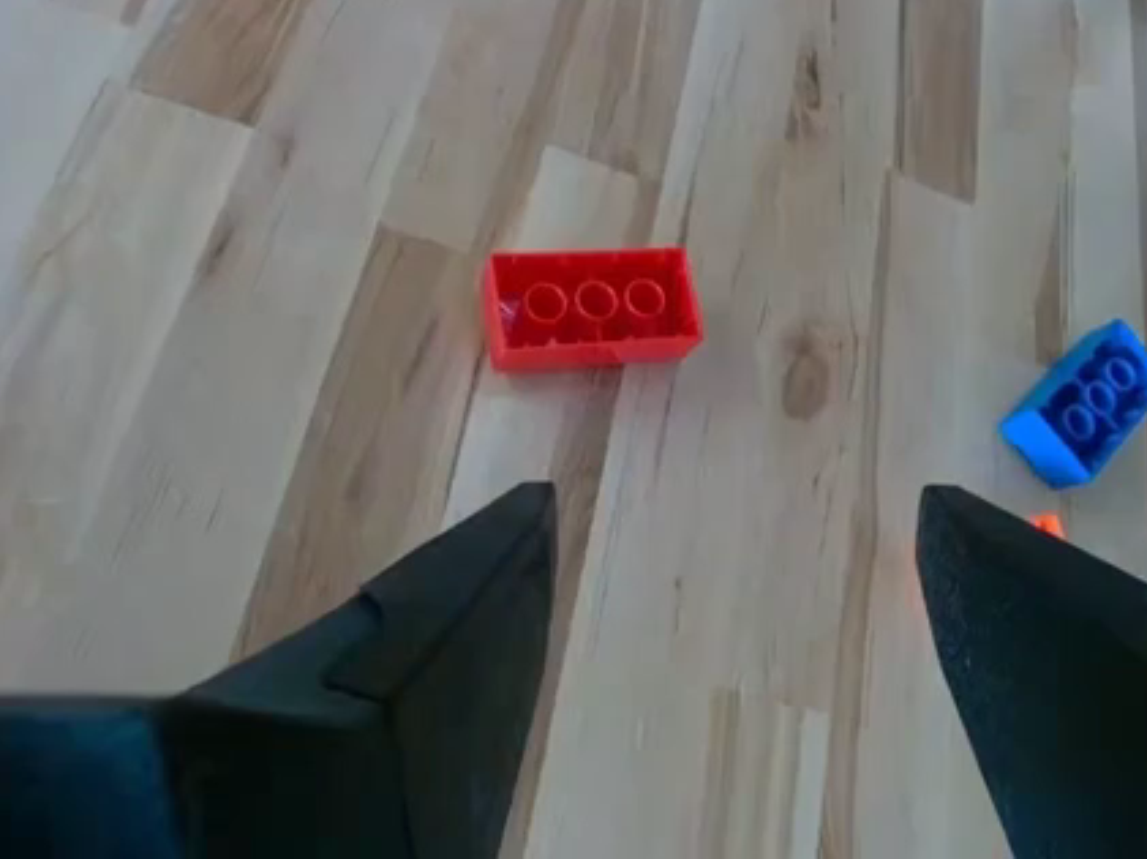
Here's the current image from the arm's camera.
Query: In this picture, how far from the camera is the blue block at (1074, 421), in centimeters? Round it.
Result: About 33cm
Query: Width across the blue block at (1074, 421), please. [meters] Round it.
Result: About 0.04m
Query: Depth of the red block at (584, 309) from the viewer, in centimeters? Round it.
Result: About 28cm
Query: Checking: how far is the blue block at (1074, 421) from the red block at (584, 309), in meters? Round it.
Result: About 0.19m
